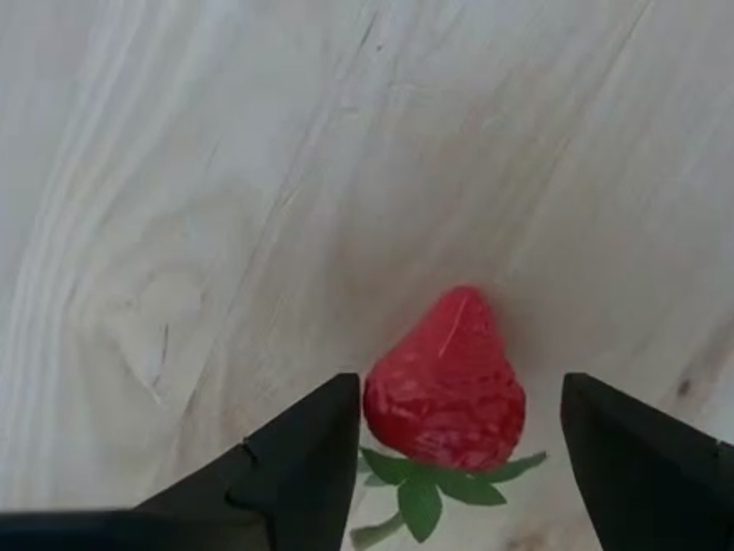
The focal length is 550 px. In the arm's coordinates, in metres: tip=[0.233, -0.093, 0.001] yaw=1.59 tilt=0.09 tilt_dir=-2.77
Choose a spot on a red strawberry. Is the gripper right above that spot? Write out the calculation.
Red strawberry: at (444, 390)
Spot straight below the gripper: (466, 401)
Gap right in the picture ≈ -0.005 m
Gap up in the picture ≈ 0.007 m
Picture right, in the arm's axes = (cos(yaw), sin(yaw)) = (cos(1.59), sin(1.59)) = (-0.019, 1.000)
Picture up, in the arm's axes = (-sin(yaw), cos(yaw)) = (-1.000, -0.019)
Move = gap right × picture right + gap up × picture up = -0.005 × (-0.019, 1.000) + 0.007 × (-1.000, -0.019) = (-0.007, -0.005) m
New position = tip + move = (0.233, -0.093) + (-0.007, -0.005) = (0.226, -0.098) m
Distance to move = √((-0.007)² + (-0.005)²) = 0.009 m
Lined up (within 0.02 m)? 0.009 < 0.02, so yes
